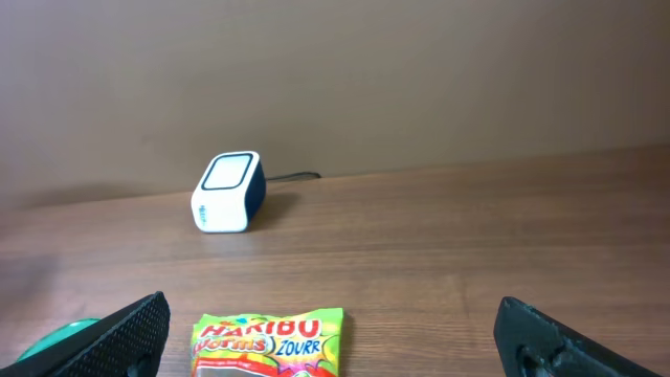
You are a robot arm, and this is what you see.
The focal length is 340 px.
**Question:** Calculate the gripper-frame translation, excluding approach, that aligns the gripper with the packet at (245, 345). (in centimetres)
**Answer:** Adjust 7.2 centimeters left and 16.1 centimeters down.

**Question:** How far does the hand have to reach forward to get level with the packet at (245, 345) (centimetres)?
**Answer:** 12.6 centimeters in the pointing direction.

